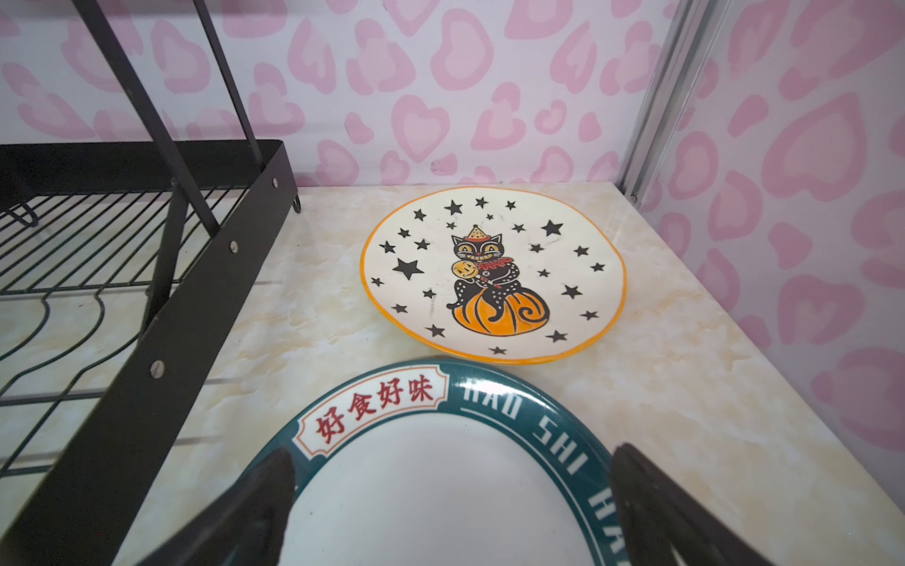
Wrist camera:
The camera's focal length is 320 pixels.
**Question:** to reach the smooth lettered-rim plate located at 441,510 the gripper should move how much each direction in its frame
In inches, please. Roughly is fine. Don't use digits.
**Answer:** zero inches left, then three inches down, then one inch forward

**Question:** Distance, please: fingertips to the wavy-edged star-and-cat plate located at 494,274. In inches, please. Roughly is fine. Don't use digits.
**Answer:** eight inches

